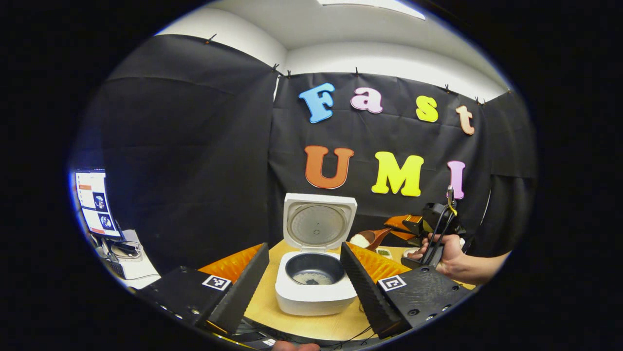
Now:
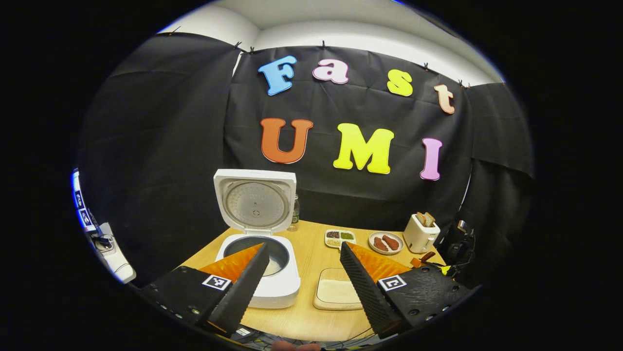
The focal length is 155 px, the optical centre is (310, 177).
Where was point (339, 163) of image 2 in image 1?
[377, 188]
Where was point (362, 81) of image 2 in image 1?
[394, 110]
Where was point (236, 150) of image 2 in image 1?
[280, 175]
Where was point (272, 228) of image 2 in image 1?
[327, 246]
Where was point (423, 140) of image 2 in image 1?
[448, 163]
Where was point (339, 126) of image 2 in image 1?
[377, 155]
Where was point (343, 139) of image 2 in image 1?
[380, 166]
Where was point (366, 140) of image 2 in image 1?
[400, 167]
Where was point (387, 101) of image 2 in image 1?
[416, 128]
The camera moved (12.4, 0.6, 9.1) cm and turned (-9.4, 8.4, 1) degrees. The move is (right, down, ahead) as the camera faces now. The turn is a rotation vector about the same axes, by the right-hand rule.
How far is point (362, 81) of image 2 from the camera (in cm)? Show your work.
In image 1: (394, 110)
Lens distortion: too large to triangulate
Depth by eye ≈ 78.7 cm
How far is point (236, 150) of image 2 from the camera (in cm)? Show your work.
In image 1: (280, 175)
Lens distortion: too large to triangulate
Depth by eye ≈ 96.9 cm
